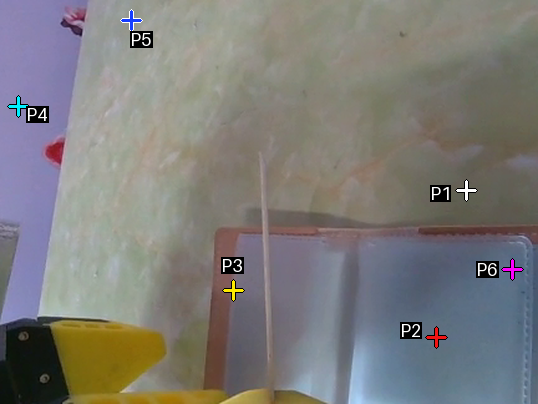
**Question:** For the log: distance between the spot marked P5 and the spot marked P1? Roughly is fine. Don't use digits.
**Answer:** Fifteen inches

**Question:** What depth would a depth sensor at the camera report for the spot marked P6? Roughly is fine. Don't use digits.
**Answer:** Five inches

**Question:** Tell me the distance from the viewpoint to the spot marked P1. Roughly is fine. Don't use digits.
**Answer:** Six inches

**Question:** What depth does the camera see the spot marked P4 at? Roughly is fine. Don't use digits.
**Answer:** Twenty-four inches

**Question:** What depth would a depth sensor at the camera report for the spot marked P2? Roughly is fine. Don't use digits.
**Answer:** Five inches

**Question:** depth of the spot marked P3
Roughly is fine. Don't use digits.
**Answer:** Nine inches

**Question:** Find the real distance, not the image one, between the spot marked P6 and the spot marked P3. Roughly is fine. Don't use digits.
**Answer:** Five inches

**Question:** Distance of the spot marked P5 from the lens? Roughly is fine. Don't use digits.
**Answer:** Seventeen inches

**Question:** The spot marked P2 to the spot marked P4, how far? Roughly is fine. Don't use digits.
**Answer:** Twenty-four inches

